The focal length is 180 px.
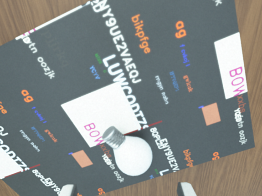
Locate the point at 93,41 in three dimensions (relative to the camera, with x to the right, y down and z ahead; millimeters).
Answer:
(-22, -33, 105)

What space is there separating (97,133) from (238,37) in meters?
0.115

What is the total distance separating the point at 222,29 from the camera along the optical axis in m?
0.102

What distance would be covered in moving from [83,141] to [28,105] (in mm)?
47

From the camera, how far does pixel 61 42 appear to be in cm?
10.5

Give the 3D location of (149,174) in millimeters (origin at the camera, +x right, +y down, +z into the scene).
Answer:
(17, 68, 155)

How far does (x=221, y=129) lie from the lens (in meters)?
0.134

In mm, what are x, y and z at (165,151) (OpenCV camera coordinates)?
(28, 44, 143)

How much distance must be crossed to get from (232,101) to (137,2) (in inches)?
3.61

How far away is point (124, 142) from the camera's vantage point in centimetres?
11.8

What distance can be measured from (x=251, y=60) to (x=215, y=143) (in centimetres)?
7.3

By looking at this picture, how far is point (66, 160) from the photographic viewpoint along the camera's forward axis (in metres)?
0.146

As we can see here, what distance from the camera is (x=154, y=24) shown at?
101 millimetres

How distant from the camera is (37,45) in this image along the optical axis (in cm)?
10.6

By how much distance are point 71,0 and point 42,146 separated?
11.0 centimetres

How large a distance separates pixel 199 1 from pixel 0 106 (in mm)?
144

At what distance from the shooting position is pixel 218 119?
13.0 cm

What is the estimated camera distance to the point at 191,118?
0.130m
